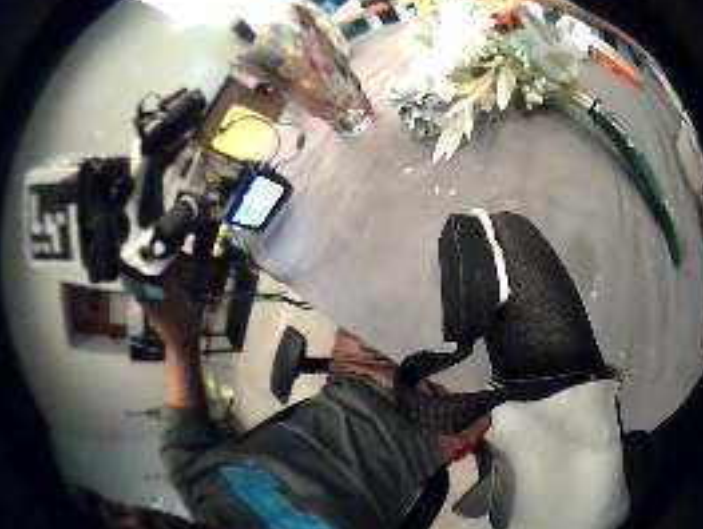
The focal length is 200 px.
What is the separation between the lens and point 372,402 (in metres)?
0.28

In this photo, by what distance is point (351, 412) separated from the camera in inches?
10.19

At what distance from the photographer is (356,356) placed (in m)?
0.36

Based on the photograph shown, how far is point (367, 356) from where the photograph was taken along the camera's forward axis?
35.1 centimetres
